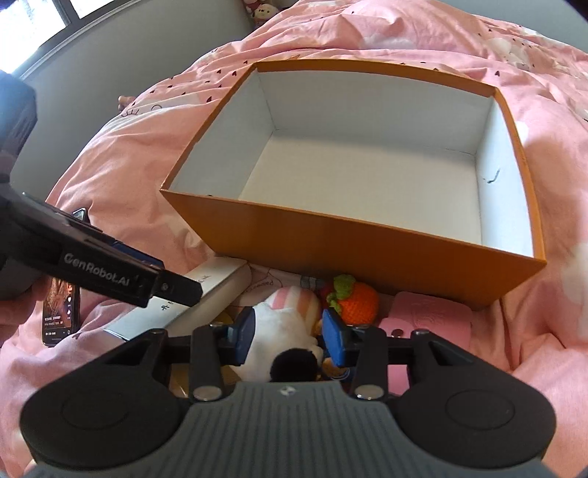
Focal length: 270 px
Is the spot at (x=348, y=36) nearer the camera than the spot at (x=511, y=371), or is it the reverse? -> spot at (x=511, y=371)
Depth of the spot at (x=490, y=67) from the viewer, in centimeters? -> 31.8
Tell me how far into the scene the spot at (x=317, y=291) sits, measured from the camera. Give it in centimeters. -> 25.7
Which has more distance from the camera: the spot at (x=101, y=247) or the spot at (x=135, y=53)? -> spot at (x=135, y=53)
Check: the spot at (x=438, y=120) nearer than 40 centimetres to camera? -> yes
